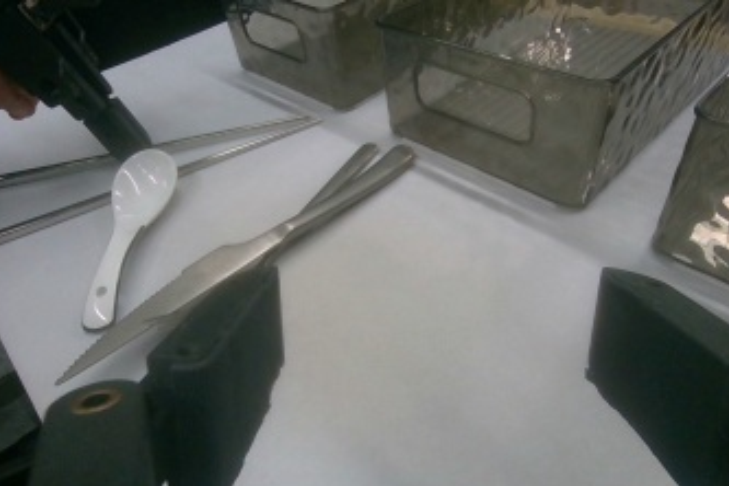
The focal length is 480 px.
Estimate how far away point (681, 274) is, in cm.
23.0
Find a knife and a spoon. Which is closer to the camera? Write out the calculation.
Knife: at (230, 259), depth ≈ 24.7 cm
Spoon: at (147, 174), depth ≈ 31.0 cm
Comparison: 24.7 < 31.0
Closer to the camera: knife
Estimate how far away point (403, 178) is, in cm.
30.5
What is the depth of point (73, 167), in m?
0.354
